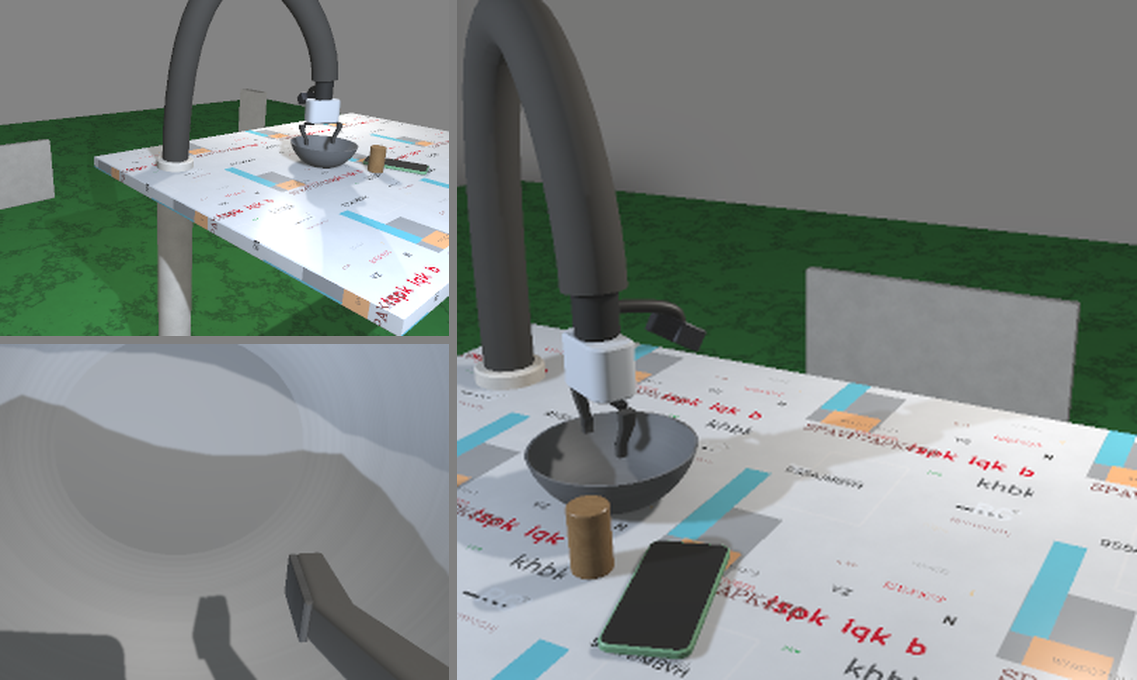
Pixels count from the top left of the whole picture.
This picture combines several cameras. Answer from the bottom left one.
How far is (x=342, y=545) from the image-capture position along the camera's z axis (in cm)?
17.2

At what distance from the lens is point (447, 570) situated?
0.154 m

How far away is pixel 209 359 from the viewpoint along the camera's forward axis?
0.144 metres

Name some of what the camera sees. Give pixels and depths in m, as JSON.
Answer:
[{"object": "bowl", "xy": [179, 458], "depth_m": 0.159}]

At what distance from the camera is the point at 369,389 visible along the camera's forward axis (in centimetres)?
14.6

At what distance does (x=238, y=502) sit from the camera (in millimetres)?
170
